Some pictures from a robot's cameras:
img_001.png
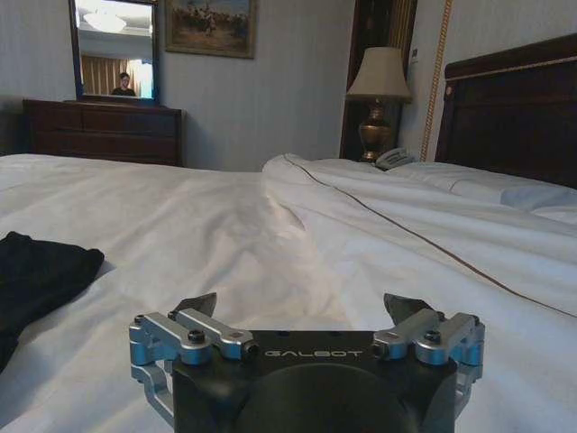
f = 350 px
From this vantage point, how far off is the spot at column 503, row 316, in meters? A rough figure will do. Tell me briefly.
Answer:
Looks like 0.3 m.
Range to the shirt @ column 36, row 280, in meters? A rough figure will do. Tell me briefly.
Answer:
0.4 m, roughly.
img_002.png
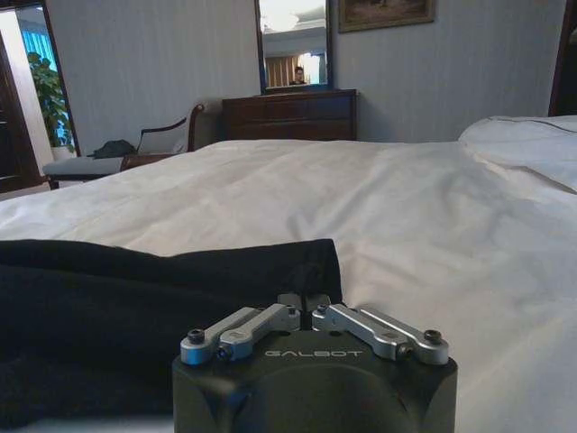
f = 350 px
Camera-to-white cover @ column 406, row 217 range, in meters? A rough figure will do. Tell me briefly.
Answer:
0.5 m from the camera.
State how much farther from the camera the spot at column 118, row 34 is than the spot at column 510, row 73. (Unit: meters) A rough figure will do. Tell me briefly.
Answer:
Something like 0.7 m.
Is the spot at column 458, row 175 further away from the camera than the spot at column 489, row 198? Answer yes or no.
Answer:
yes
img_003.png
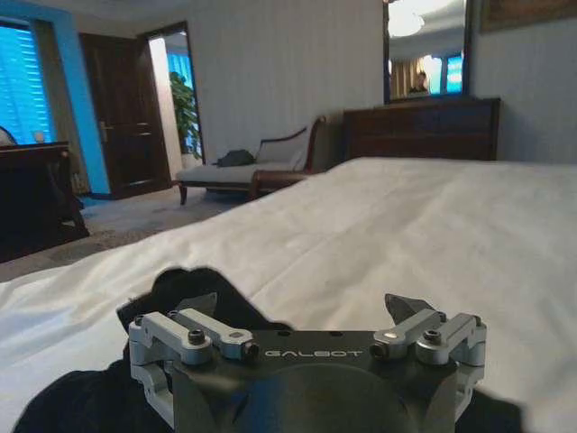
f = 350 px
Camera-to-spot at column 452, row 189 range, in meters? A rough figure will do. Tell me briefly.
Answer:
0.9 m.
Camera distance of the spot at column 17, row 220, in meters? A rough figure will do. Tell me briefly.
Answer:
2.8 m or so.
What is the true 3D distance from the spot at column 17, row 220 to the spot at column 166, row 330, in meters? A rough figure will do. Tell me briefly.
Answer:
Somewhere around 3.3 m.
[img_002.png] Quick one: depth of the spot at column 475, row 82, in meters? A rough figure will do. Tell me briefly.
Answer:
Somewhere near 2.9 m.
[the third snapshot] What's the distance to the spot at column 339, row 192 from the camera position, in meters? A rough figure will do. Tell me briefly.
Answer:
Estimated at 0.9 m.
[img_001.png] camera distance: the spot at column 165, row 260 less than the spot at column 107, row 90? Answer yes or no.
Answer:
yes
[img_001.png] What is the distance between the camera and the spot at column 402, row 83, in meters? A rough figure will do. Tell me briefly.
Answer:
2.2 m from the camera.
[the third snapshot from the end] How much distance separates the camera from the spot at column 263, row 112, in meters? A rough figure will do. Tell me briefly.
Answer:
Roughly 3.4 m from the viewpoint.
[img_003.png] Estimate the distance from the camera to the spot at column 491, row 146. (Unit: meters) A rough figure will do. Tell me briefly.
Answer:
It's 2.5 m away.
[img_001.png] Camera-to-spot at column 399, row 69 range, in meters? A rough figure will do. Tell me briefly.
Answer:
The depth is 2.2 m.
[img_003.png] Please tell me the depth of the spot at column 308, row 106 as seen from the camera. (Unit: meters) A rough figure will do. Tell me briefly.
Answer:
It's about 3.6 m away.
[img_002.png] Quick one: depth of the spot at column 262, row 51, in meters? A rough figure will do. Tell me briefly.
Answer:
Depth: 3.3 m.
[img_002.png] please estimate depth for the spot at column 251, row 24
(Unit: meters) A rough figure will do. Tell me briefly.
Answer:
Around 3.2 m.
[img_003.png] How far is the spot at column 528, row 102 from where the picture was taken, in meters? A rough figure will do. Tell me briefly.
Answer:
Around 2.7 m.
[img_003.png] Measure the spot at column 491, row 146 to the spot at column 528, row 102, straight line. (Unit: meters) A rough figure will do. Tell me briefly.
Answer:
It's about 0.6 m.
